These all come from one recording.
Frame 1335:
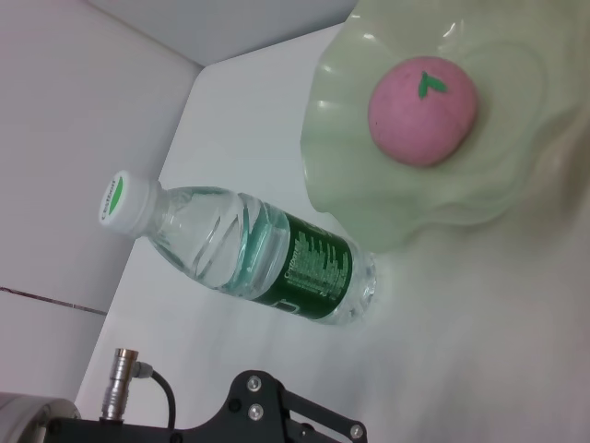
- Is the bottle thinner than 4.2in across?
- Yes.
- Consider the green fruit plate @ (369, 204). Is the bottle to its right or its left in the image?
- Left.
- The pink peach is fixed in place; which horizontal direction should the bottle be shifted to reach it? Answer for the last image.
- Right.
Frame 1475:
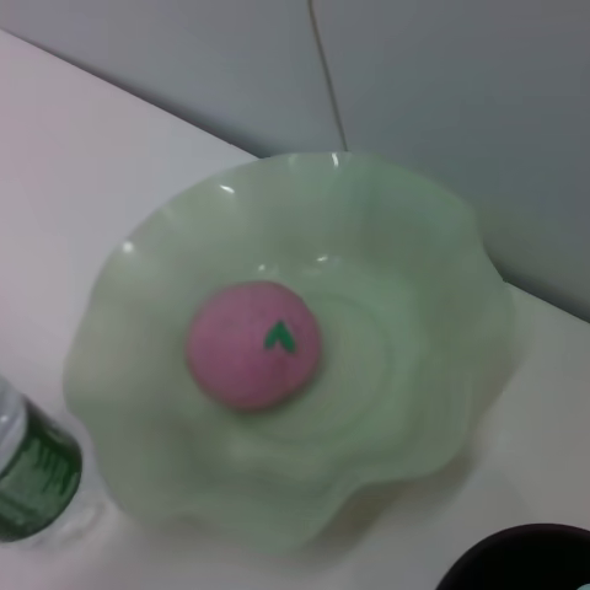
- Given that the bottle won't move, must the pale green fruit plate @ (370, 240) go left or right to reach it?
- Left.
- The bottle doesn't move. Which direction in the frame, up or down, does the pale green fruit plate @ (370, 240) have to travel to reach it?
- Down.
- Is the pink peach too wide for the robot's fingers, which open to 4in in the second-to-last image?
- No.
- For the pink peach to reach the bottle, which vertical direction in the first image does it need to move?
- Down.
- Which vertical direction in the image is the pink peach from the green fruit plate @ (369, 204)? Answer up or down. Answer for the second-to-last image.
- Up.
